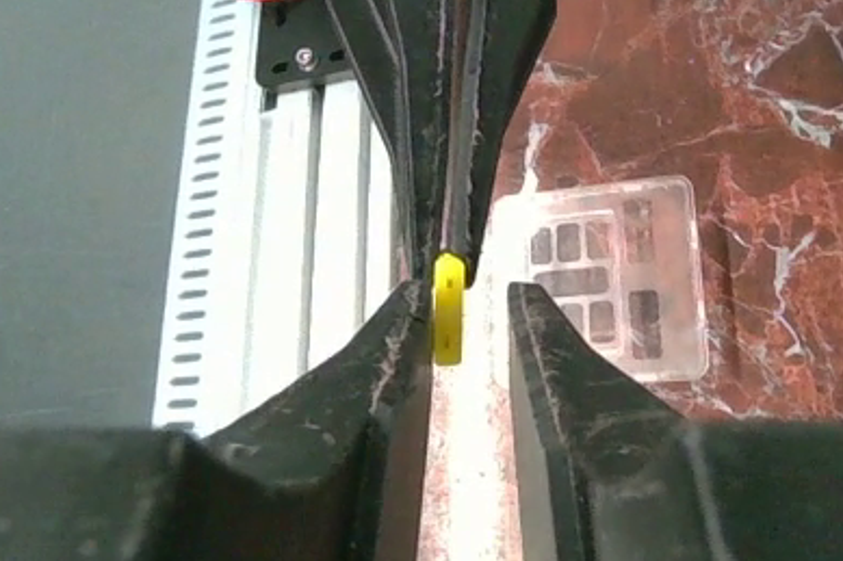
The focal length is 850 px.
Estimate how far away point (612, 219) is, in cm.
35.2
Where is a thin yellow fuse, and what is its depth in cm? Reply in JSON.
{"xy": [449, 276], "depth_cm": 15.1}
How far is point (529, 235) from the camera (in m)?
0.362
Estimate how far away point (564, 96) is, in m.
0.407
